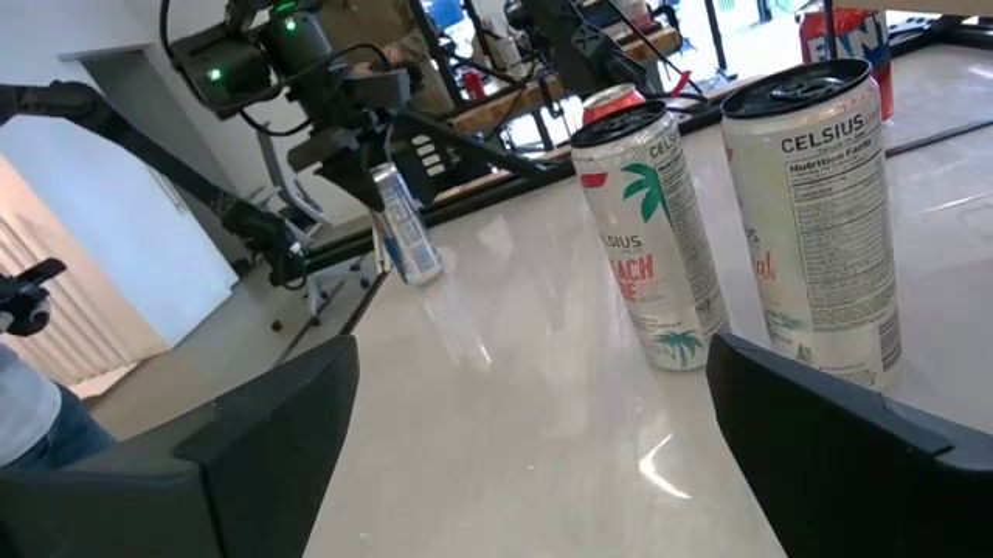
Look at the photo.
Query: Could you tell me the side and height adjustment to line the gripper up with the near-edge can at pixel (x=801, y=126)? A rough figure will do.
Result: Right by 11 cm / up by 4 cm.
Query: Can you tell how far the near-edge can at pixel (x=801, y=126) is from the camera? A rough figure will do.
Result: 20 cm.
